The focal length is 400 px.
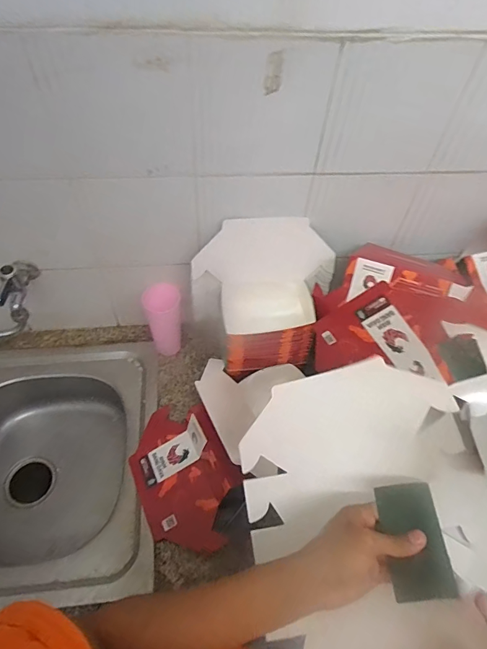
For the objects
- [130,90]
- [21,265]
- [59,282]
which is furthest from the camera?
[59,282]

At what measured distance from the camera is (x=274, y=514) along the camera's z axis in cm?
51.5

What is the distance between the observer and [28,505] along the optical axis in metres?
0.895

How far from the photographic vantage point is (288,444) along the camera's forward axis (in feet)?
1.825

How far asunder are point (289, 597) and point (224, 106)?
651 mm

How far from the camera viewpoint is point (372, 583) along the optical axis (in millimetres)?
414

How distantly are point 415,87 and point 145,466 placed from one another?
79.1 cm

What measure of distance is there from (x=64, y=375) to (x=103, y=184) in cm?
49.3

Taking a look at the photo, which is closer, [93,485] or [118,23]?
[118,23]

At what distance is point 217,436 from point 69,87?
1.982 feet

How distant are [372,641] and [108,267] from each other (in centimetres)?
76.4

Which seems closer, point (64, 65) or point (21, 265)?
point (64, 65)

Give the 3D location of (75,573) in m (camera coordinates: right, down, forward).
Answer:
(-0.291, 0.432, 0.698)

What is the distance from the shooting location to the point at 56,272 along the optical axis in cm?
84.8

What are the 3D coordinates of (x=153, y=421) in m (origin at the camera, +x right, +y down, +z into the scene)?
(-0.187, 0.201, 0.832)

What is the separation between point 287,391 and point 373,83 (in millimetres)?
464

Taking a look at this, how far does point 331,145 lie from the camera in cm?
64.8

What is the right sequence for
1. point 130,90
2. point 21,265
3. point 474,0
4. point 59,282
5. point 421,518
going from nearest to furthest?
point 421,518, point 474,0, point 130,90, point 21,265, point 59,282

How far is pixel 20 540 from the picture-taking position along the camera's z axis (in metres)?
0.856

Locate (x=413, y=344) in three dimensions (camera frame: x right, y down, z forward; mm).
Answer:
(267, 32, 631)

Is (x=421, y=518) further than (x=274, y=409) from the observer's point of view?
No

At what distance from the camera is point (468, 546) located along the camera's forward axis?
714 millimetres

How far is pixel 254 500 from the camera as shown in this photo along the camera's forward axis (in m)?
0.522
